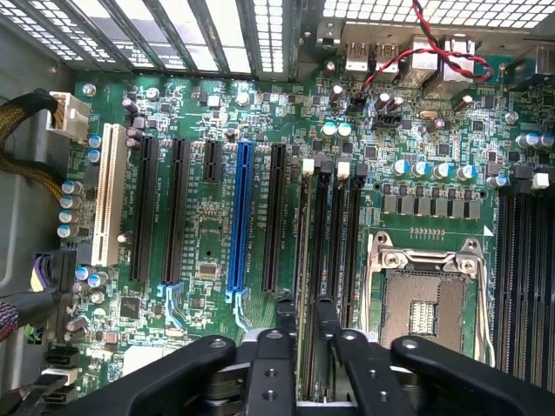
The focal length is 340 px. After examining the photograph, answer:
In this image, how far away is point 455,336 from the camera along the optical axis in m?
0.207

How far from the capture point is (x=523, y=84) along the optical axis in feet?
0.685

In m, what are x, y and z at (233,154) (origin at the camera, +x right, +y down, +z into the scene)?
(-0.028, -0.034, 0.218)

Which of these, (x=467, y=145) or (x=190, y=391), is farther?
(x=467, y=145)

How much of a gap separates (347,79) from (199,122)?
3.85 inches

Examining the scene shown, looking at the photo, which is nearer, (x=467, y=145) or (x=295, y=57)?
(x=295, y=57)

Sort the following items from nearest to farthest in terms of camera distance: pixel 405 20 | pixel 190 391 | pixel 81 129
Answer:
pixel 190 391 < pixel 405 20 < pixel 81 129

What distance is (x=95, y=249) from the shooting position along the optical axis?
0.657 feet

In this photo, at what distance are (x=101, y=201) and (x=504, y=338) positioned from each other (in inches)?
10.09

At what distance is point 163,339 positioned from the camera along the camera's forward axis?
0.696 feet

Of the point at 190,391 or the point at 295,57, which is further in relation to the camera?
the point at 295,57

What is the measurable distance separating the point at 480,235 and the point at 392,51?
12.5cm

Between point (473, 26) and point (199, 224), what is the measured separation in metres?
0.191

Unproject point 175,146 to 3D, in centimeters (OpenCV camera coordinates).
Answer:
(-6.2, -3.7, 20.9)

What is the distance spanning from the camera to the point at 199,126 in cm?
21.9

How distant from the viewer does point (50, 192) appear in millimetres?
210

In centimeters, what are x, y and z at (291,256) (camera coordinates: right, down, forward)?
(0.9, 3.0, 21.3)

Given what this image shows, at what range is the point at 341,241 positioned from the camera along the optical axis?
8.30 inches

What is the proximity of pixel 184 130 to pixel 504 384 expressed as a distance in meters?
0.201

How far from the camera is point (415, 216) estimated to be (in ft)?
0.700

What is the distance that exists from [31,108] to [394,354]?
7.28 inches

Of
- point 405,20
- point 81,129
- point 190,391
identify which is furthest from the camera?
point 81,129

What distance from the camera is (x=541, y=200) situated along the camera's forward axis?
0.685 feet
